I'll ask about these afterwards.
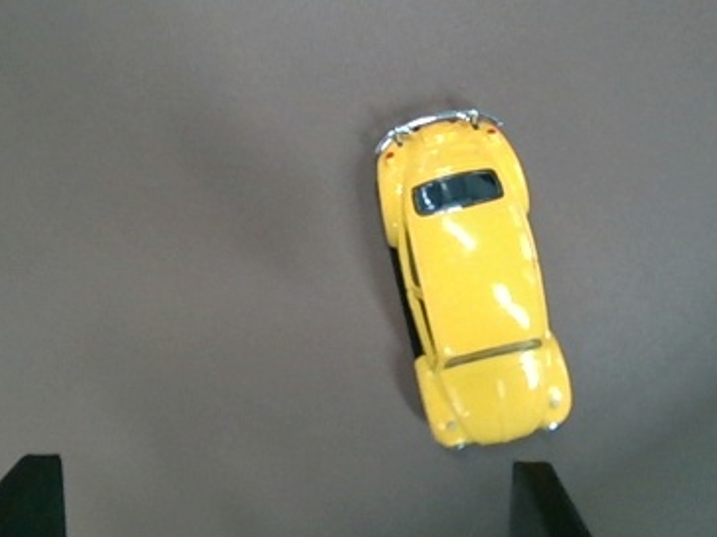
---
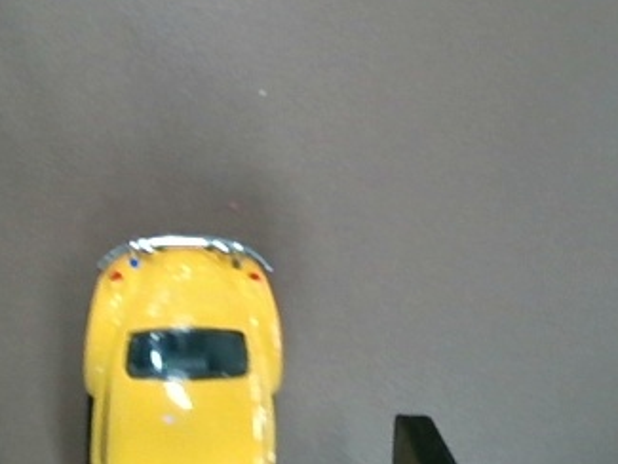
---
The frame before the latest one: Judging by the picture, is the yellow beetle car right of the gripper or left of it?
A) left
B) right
B)
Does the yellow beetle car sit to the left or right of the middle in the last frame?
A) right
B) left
B)
